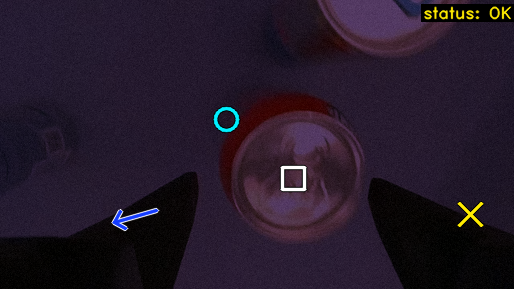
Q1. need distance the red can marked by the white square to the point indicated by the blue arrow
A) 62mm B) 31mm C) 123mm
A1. A)

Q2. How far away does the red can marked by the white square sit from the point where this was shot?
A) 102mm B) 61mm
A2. A)

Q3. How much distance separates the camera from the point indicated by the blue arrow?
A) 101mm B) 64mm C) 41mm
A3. B)

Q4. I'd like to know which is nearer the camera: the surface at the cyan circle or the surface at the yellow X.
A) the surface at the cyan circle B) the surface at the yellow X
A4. A)

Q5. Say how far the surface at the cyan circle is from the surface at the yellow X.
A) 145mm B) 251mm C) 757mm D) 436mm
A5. B)

